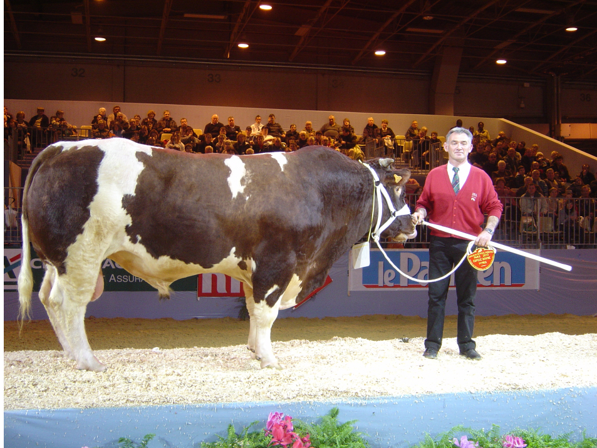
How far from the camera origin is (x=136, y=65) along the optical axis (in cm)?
2046

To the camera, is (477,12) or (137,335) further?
(477,12)

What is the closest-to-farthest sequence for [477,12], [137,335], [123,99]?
[137,335] → [477,12] → [123,99]

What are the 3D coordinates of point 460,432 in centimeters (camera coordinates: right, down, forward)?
(106, 137, 340)

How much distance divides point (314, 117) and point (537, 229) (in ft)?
29.4

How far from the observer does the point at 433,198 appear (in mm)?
4690

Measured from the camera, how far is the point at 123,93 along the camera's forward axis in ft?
67.0

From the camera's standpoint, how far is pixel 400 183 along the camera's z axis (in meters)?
4.55

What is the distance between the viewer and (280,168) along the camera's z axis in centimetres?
410

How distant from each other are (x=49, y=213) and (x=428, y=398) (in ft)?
9.20

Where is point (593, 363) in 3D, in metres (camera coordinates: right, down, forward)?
(2.50, 1.18, 4.39)

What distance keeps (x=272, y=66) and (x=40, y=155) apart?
18.9m

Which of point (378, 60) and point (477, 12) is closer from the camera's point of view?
point (477, 12)

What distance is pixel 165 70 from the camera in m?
20.7

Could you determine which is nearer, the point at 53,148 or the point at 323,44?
the point at 53,148

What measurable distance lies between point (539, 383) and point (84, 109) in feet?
49.1

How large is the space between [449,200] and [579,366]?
68.3 inches

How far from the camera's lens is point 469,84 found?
2344 cm

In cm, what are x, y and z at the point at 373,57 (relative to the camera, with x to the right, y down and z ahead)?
(322, -717, 2244)

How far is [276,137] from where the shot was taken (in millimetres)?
13763

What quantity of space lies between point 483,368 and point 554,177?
34.9 ft

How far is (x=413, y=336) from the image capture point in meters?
7.21

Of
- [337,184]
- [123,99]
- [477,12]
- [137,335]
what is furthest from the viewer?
[123,99]
